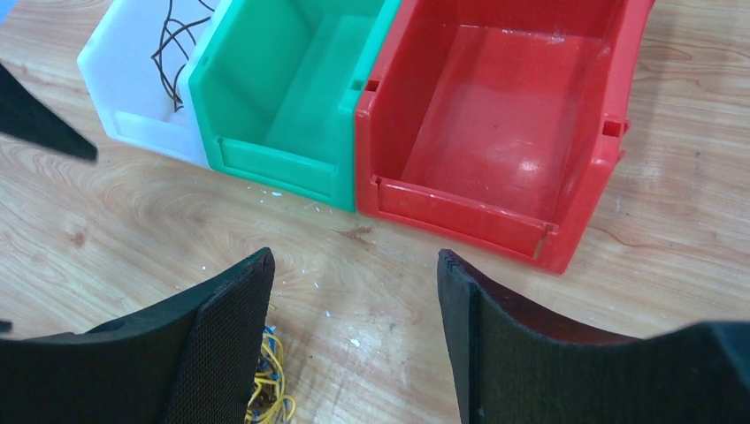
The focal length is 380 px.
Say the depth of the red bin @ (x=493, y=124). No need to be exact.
Approx. 26 centimetres
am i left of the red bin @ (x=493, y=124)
Yep
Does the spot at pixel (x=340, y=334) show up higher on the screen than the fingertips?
Nope
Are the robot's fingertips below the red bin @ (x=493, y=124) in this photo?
Yep
